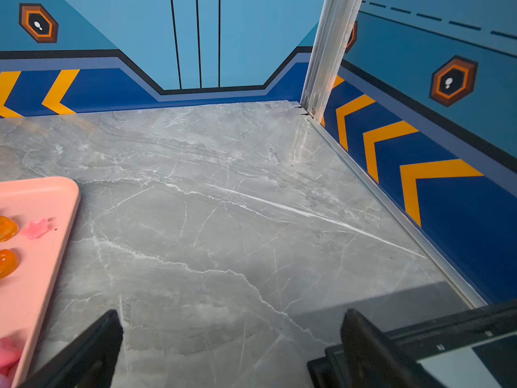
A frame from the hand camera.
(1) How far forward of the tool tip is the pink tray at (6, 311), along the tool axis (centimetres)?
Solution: ~5 centimetres.
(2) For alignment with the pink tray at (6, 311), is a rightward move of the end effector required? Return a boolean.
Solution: False
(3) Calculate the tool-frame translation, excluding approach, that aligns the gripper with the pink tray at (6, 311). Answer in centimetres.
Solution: 17 centimetres to the left, then 6 centimetres down.
